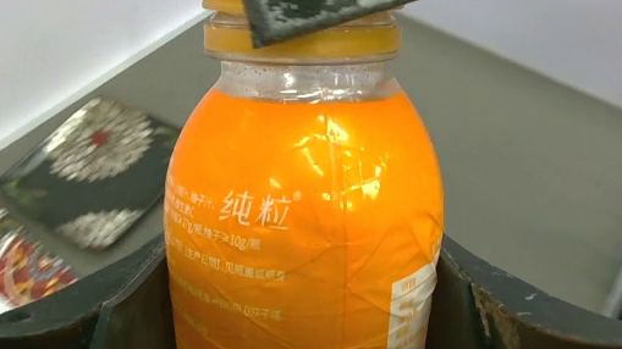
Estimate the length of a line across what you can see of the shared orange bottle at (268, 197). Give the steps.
Real size ≈ 5.6 cm
Endpoints: (166, 197), (442, 197)
Size in the image = 442 - 166 = 276 px
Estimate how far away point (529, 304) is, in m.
0.08
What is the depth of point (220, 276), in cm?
9.3
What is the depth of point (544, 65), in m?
0.71
